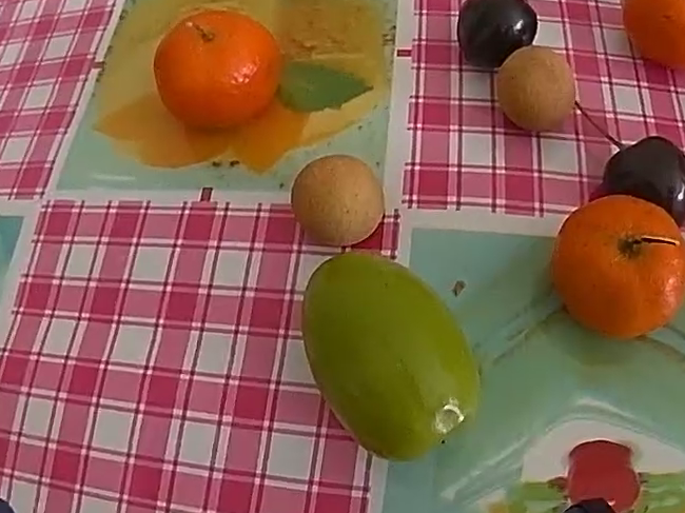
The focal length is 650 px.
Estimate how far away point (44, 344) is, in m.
0.20
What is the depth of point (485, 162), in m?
0.19
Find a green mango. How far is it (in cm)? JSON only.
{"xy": [389, 358], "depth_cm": 14.1}
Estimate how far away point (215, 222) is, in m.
0.20
